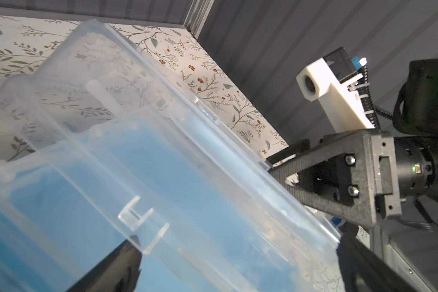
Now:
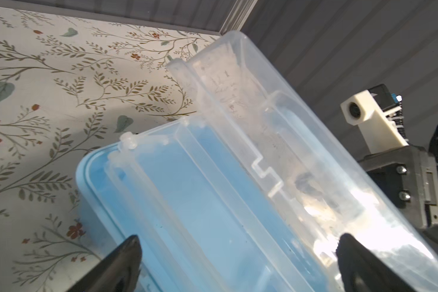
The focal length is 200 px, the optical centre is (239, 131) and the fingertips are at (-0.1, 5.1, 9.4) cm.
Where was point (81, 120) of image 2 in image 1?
[8, 135]
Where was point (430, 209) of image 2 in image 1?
[384, 200]
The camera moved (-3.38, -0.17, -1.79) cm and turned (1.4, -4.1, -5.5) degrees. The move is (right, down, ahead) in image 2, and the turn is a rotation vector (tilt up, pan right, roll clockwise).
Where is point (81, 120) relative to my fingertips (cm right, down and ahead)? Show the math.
In image 1: (8, 135)
Lens distortion: small
Without the rotation = (8, 135) rotated by (-1.4, 4.1, 5.5) degrees = (39, 120)
Disparity in x = 39 - 81 = -42 px
Pixels from centre = 39 - 239 = -200 px
Depth = (focal length * move right - pixels from centre * move ahead) / disparity = (200 * (-3.38) - (-200) * (-1.79)) / (-42) = (-676 - 358) / (-42) = -1034 / (-42) = 24.6 cm
Right of the camera: about -19.5 cm
Down from the camera: about -1.2 cm
Offset = (right, down, depth) - fingertips = (-19.5, -1.2, 24.6) - (-0.1, 5.1, 9.4) = (-19.4, -6.3, 15.2) cm
If I closed now, would that point be between the fingertips? no
